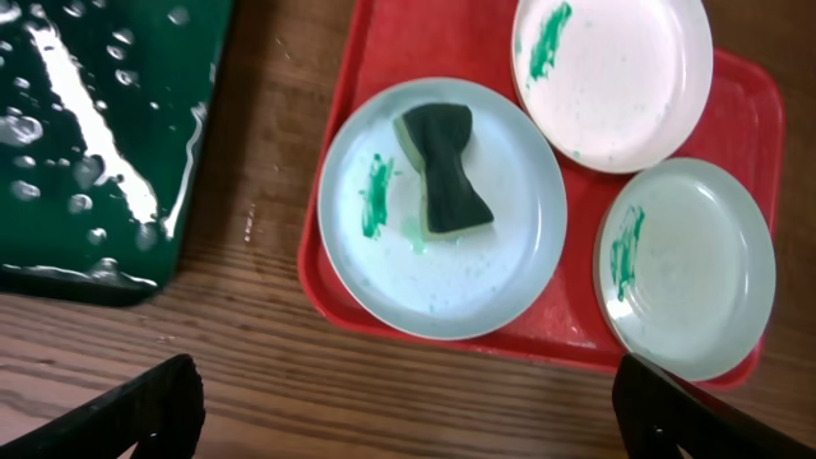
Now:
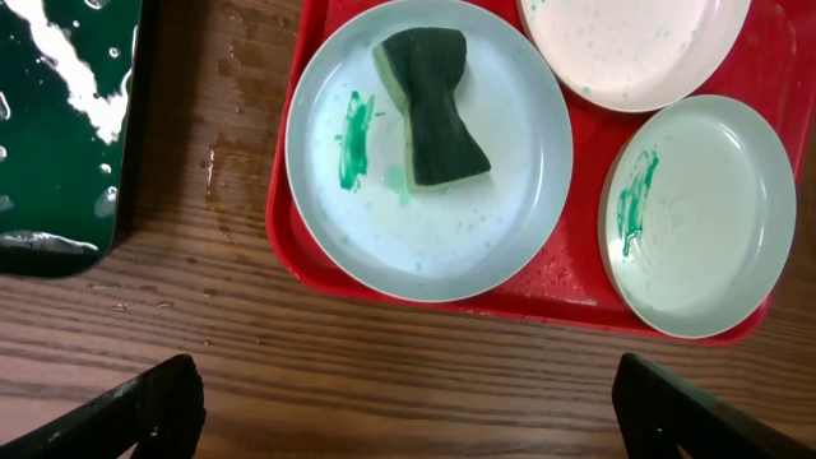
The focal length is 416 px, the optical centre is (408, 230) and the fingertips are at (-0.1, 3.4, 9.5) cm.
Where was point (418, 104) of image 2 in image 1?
[432, 164]
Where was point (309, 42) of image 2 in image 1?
[340, 114]
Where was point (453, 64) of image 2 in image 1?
[461, 132]
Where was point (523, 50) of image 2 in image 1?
[520, 121]
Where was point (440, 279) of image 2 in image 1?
[451, 320]
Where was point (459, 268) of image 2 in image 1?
[468, 310]
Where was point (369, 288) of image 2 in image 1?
[387, 325]
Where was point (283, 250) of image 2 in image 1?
[312, 290]
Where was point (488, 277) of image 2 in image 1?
[494, 318]
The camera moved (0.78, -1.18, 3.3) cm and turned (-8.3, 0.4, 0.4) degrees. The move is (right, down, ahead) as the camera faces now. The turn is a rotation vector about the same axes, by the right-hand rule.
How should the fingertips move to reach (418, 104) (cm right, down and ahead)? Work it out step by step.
In image 1: (432, 164)
Lens distortion: small
Without the rotation = (432, 164) rotated by (8.3, -0.4, -0.4) degrees = (429, 100)
Parallax in x = 429 - 418 = 11 px
Pixels from centre = 429 - 408 = 21 px
Depth = (focal length * move right - pixels from centre * move ahead) / parallax = (416 * 0.78 - 21 * 3.3) / 11 = (324.48 - 69.3) / 11 = 255.18 / 11 = 23.2 cm
Right of the camera = (x - centre x) * depth / focal length = (418 - 408) * 23.2 / 416 = 0.6 cm
Down from the camera = (y - centre y) * depth / focal length = (104 - 230) * 23.2 / 416 = -7.0 cm
Offset = (right, down, depth) - fingertips = (0.6, -7.0, 23.2) - (-0.1, 3.4, 9.5) = (0.7, -10.4, 13.7) cm
Between the fingers? no
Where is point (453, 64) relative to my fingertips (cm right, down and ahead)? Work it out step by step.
In image 1: (461, 132)
Lens distortion: small
Without the rotation = (461, 132) rotated by (8.3, -0.4, -0.4) degrees = (460, 65)
Parallax in x = 460 - 453 = 7 px, too small to triangulate
Estimated depth ~ 23.7 cm
Right of the camera = (x - centre x) * depth / focal length = (453 - 408) * 23.7 / 416 = 2.6 cm
Down from the camera = (y - centre y) * depth / focal length = (64 - 230) * 23.7 / 416 = -9.5 cm
Offset = (right, down, depth) - fingertips = (2.6, -9.5, 23.7) - (-0.1, 3.4, 9.5) = (2.7, -12.9, 14.2) cm
Between the fingers? no
